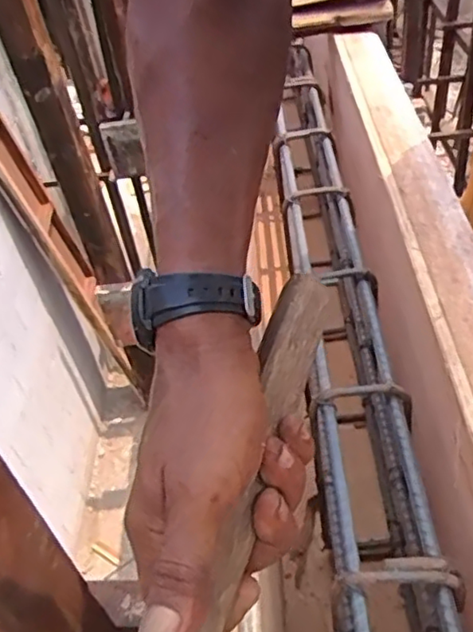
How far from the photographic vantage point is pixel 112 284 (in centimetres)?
102.0

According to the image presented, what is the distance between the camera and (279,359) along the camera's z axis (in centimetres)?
31.3

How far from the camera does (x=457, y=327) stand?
499 mm

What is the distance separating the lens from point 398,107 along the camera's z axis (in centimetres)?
74.2

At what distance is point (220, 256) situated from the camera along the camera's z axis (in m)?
0.287

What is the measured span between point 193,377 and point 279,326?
0.071 meters

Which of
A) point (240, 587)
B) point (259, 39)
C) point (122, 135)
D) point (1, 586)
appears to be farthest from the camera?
point (122, 135)

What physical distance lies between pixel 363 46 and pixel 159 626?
833 millimetres

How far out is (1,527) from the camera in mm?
435

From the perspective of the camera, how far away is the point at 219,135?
0.956 feet

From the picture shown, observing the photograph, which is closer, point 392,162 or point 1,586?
point 1,586

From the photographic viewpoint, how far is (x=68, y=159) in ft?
2.778

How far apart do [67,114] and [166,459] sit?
68.9 cm

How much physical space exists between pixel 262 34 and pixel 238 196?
89mm

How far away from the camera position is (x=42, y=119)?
0.810 m

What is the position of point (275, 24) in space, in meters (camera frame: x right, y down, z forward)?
(0.020, -0.153, 0.312)

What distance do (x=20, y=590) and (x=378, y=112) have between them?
2.025 ft

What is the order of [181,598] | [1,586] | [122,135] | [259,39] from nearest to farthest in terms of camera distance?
[181,598]
[259,39]
[1,586]
[122,135]

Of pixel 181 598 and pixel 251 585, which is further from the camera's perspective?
pixel 251 585

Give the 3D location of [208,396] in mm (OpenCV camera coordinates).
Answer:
(-12, 33, 263)

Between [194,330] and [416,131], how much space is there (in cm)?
54.4

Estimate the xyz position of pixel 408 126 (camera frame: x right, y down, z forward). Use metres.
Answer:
(0.205, -0.227, 0.714)

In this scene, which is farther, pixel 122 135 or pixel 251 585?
pixel 122 135
